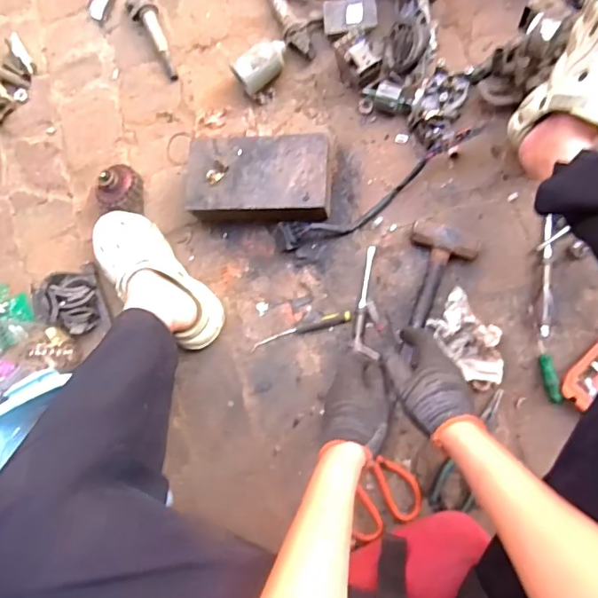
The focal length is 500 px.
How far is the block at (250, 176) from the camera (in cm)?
80.9
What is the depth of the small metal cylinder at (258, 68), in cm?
81.7
